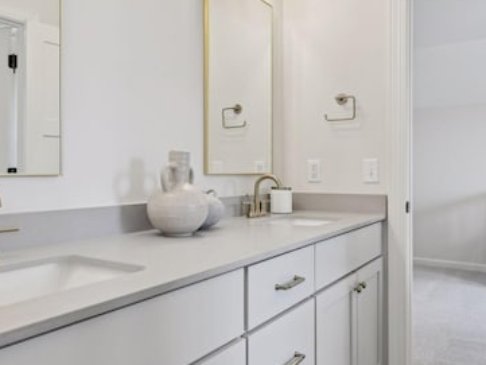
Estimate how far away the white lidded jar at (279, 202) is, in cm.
234.4
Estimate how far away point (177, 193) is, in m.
1.498
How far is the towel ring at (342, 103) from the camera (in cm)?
242.1
